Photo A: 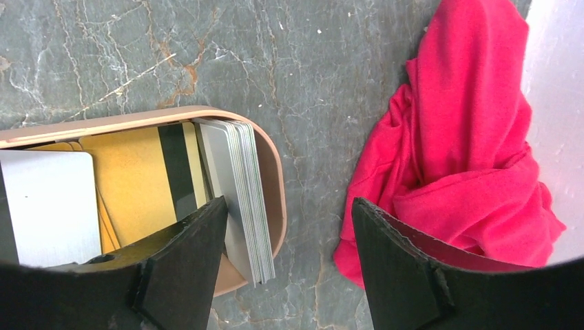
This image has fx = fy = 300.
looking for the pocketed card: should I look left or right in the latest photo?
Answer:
Left.
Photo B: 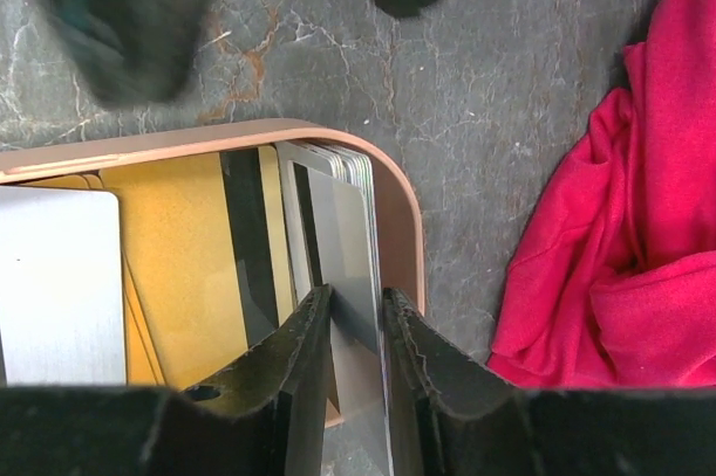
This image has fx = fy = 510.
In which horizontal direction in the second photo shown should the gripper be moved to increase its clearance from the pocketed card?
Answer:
Right.
